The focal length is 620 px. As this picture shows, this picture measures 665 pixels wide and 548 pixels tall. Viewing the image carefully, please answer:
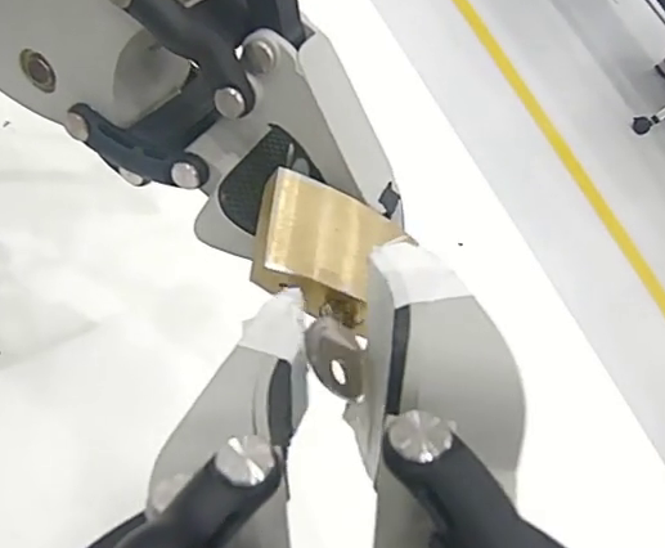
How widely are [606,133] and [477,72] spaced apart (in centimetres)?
64.2

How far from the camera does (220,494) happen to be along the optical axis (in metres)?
0.08

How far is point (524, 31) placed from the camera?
8.323ft

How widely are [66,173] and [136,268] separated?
0.217 feet

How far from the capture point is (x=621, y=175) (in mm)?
2322

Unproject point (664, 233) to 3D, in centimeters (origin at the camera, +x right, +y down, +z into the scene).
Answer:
(121.6, -14.0, 227.3)

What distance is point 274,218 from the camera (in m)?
0.14

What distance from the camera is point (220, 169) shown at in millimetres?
166

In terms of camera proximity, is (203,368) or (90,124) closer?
(90,124)

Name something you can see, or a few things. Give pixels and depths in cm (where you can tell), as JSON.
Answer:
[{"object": "brass padlock", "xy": [317, 247], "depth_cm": 14.3}, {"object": "silver key", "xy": [337, 360]}]

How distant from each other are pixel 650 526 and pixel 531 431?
0.12m

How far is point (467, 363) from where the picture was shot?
9.8 centimetres

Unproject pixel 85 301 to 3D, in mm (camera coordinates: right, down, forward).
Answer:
(-122, 15, 302)

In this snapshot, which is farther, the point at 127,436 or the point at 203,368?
the point at 203,368

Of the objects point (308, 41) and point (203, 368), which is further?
point (203, 368)

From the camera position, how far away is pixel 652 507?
44.9 cm

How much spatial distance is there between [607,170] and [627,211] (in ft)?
0.60

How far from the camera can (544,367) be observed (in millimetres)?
458
